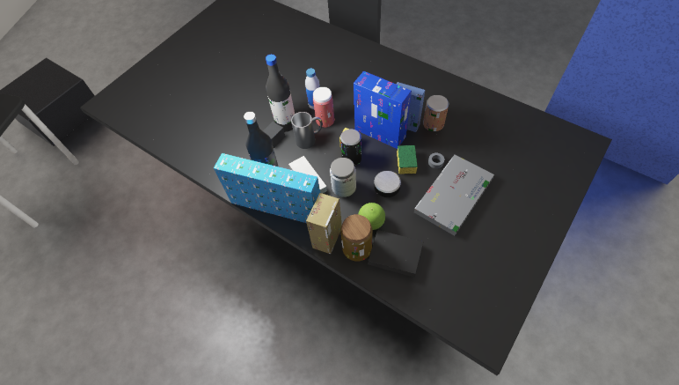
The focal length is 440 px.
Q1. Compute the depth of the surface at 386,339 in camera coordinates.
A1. 5.8 ft.

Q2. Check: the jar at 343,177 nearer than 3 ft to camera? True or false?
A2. False.

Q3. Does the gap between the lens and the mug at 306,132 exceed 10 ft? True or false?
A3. False.

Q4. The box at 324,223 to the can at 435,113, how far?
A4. 1.9 ft.

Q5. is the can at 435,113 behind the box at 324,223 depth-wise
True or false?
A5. True.

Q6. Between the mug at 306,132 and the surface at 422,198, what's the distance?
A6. 1.4 ft.

